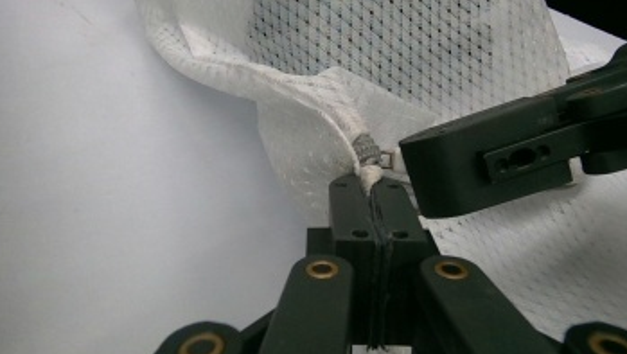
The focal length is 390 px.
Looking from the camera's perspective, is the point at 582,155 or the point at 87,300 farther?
the point at 87,300

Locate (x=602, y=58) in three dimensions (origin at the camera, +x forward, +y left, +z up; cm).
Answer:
(33.2, -25.2, 10.3)

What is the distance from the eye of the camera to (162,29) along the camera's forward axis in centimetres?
24.8

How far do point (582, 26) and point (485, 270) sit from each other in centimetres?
35.0

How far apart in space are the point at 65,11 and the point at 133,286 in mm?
257

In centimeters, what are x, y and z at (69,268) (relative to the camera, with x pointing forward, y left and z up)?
(15.4, 9.6, -3.6)

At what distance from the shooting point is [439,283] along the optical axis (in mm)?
66

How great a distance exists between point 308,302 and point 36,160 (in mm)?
189

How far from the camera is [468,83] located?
221mm

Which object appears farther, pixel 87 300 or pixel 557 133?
pixel 87 300

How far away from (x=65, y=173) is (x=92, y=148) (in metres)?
0.020

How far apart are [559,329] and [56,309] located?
0.189 metres

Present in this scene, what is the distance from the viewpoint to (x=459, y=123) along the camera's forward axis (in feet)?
0.324

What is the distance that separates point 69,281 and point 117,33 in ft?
0.671

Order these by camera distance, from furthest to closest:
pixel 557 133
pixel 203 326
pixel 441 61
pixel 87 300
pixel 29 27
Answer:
pixel 29 27 → pixel 441 61 → pixel 87 300 → pixel 557 133 → pixel 203 326

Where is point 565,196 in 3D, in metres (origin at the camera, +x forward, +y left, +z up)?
(0.203, -0.134, -0.011)

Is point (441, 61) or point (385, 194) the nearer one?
point (385, 194)

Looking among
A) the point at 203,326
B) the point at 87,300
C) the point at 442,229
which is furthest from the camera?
the point at 442,229

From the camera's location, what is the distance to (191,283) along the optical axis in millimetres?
154

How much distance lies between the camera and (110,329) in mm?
138

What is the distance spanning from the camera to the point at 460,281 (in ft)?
0.216

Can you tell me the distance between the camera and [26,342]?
13.3 cm

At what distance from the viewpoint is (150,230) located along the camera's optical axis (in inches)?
6.67
